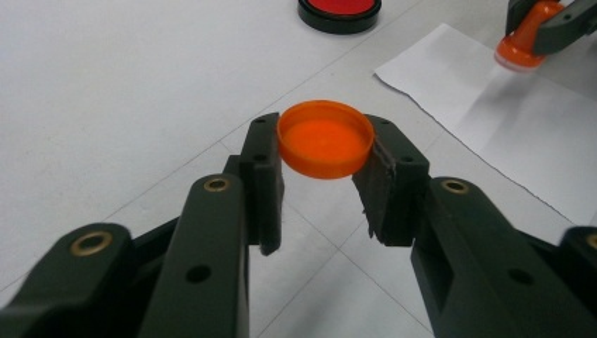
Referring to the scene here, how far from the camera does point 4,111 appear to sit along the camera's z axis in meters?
0.185

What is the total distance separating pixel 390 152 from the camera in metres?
0.086

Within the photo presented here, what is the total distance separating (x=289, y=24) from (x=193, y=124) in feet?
0.403

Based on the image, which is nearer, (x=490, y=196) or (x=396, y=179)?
(x=396, y=179)

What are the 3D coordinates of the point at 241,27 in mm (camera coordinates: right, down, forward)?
(-46, -113, 242)

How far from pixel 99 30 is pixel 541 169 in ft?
1.047

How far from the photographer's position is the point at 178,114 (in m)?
0.191

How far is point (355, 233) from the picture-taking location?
15.3cm

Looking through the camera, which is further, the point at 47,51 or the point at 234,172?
the point at 47,51

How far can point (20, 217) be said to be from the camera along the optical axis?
0.149 meters

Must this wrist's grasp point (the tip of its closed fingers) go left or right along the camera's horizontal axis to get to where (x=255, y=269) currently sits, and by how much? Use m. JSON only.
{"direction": "left", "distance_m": 0.025}

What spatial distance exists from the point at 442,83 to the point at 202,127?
0.167 meters

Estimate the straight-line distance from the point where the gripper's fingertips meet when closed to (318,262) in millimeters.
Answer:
61

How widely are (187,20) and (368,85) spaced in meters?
0.154

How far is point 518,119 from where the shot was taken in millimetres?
200

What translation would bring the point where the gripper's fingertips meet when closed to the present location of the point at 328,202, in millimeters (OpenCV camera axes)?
(11, 22, 54)

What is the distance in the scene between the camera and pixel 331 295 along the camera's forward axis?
137mm

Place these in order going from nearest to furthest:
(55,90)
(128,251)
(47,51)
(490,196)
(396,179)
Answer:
1. (128,251)
2. (396,179)
3. (490,196)
4. (55,90)
5. (47,51)

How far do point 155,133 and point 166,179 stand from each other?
0.035 m

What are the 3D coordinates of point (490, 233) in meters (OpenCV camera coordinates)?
(0.039, 0.013, 0.062)

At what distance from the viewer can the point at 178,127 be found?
0.607ft

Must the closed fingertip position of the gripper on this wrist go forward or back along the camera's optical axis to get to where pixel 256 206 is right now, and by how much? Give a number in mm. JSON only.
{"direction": "back", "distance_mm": 24}

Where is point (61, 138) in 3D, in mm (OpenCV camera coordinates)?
(-138, -18, 176)

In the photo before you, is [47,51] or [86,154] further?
[47,51]

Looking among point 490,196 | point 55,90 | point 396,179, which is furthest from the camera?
point 55,90

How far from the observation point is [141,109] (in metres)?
0.191

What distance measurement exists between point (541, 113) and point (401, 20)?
12.8 centimetres
